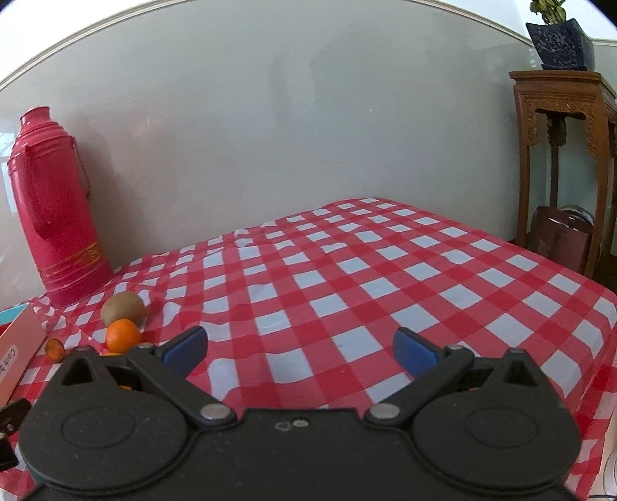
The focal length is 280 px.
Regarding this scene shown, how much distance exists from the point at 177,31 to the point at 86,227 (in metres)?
0.427

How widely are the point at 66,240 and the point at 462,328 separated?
55.2 cm

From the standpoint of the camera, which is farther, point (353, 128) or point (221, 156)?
point (353, 128)

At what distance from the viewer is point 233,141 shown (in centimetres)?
52.2

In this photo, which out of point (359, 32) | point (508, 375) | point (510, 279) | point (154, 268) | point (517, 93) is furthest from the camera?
point (517, 93)

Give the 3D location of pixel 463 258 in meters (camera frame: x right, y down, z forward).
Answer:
(0.193, -0.004, 0.300)

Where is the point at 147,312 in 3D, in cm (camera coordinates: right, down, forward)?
(-19.0, 6.3, 31.8)

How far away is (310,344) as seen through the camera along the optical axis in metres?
0.228

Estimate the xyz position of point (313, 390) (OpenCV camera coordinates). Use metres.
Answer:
(0.009, 0.088, 0.180)

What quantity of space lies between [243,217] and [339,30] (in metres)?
0.483

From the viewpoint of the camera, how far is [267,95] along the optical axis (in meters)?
0.507

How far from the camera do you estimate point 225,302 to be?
0.314m

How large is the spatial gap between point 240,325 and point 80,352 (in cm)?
19.8

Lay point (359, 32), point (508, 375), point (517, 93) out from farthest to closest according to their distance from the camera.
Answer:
point (517, 93)
point (359, 32)
point (508, 375)

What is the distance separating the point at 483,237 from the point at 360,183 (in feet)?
1.127

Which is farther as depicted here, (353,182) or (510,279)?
(353,182)

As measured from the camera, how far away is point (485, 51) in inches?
22.67

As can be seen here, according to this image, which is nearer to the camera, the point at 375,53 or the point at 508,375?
the point at 508,375

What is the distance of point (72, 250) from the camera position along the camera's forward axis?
0.373 meters

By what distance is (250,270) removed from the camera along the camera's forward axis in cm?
37.9

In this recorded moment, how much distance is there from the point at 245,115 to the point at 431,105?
0.469 m

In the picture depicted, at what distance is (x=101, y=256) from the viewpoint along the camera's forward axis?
1.447ft

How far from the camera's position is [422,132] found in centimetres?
62.2
